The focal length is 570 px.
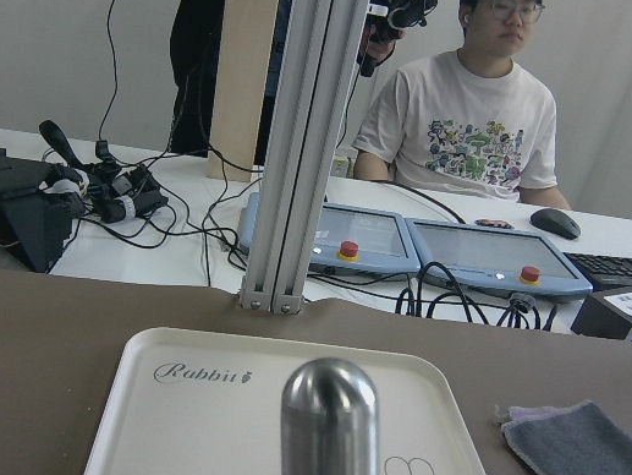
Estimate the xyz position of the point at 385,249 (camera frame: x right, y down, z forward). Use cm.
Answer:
(11.9, 2.0, 97.8)

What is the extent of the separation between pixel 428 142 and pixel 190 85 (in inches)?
27.23

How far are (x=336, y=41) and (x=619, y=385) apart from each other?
473 millimetres

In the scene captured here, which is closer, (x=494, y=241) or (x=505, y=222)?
(x=494, y=241)

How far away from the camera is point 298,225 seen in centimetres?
57.1

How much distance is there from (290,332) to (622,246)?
0.982m

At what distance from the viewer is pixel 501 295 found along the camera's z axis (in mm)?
957

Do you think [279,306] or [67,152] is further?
[67,152]

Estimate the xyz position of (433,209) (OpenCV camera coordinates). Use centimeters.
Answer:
(25.7, -6.0, 126.6)

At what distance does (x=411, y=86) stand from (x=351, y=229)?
29.14 inches

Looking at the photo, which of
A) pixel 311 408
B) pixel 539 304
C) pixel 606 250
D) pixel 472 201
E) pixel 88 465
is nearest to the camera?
pixel 311 408

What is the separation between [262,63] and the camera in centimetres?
109.4

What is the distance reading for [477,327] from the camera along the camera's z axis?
676 millimetres

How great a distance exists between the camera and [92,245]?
0.869m

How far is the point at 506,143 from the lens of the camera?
5.251 ft

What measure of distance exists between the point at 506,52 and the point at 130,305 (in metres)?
1.297

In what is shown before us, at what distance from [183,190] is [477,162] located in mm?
865

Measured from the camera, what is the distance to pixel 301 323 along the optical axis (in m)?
0.604

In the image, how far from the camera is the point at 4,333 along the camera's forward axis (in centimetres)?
50.1

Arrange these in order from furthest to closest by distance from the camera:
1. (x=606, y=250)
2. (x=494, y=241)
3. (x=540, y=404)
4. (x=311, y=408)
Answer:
(x=606, y=250), (x=494, y=241), (x=540, y=404), (x=311, y=408)

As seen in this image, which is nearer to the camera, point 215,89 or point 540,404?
point 540,404

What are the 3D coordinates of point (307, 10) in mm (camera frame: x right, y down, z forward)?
(-7, -189, 480)

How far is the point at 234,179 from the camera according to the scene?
1.198 meters
